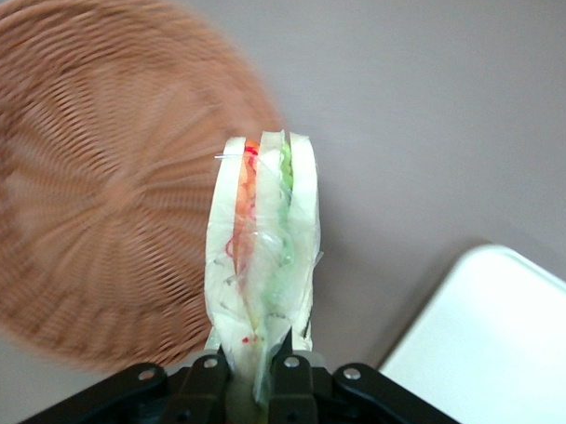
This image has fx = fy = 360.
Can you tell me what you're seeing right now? I see a sandwich in clear wrapping at my black gripper, above a grey surface with a round brown woven item on the left and a smooth white object on the right.
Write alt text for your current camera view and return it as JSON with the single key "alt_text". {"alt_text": "A wrapped sandwich at a robot's gripper, with a round woven item and a white object with a rounded corner on a grey surface behind it."}
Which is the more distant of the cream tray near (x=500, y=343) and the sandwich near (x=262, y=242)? the cream tray
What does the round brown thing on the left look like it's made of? Woven wicker or rattan
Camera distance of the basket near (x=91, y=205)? 0.318 m
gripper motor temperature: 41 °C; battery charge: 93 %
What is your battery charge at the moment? 93 %
